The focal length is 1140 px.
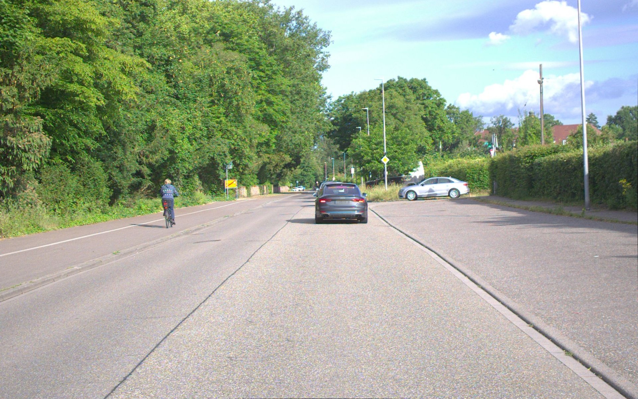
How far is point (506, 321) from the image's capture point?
40.2 ft

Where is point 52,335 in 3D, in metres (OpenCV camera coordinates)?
(-2.68, 1.42, 11.55)

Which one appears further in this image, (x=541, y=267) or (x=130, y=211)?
(x=130, y=211)

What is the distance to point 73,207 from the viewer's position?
1624 inches

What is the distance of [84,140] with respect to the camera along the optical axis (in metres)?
44.3

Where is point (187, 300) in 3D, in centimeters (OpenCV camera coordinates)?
(-164, 132, 1448)

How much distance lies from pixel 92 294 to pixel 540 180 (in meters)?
36.3

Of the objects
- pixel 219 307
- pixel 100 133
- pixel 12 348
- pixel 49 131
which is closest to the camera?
pixel 12 348

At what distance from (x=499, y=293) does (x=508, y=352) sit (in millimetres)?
4979

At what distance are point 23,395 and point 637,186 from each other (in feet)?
94.0

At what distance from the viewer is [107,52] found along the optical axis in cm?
4374

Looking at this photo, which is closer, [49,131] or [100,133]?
[49,131]

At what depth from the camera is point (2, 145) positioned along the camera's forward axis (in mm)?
33634

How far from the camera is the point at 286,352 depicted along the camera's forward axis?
32.4ft

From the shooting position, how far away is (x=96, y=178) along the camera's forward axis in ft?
153

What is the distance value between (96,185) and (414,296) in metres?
33.1

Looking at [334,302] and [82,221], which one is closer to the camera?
[334,302]

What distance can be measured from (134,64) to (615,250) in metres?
29.9

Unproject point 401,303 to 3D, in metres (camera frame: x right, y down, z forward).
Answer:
(1.02, 1.30, 13.78)

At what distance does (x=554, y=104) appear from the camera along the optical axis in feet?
238

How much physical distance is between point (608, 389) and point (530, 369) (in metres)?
0.90

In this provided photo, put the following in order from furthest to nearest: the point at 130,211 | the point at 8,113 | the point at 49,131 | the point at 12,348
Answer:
the point at 130,211 > the point at 49,131 > the point at 8,113 > the point at 12,348

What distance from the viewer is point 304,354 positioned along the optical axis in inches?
383
